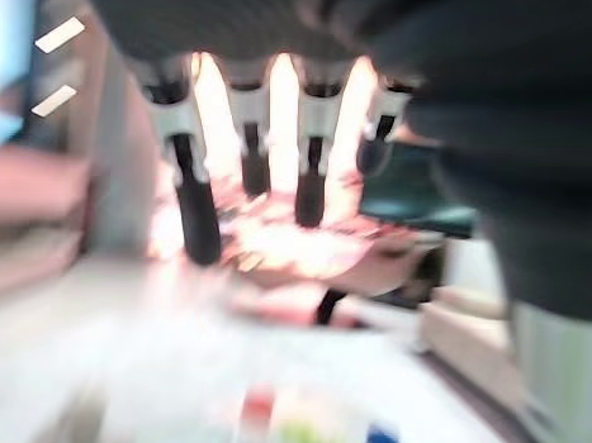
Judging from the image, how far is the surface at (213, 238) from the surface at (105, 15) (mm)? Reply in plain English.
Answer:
Straight-line distance, the surface at (213, 238) to the surface at (105, 15): 73 mm.
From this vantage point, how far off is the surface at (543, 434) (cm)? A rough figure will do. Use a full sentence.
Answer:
The surface at (543, 434) is at a depth of 11 cm.
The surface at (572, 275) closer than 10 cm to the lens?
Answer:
yes
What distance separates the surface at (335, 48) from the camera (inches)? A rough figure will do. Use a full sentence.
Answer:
The range from the camera to the surface at (335, 48) is 3 in.
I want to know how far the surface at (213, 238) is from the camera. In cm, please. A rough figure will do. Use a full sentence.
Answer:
From the viewpoint of this photo, the surface at (213, 238) is 13 cm away.
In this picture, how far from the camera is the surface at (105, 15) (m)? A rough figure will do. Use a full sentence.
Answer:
In this image, the depth of the surface at (105, 15) is roughly 0.06 m.
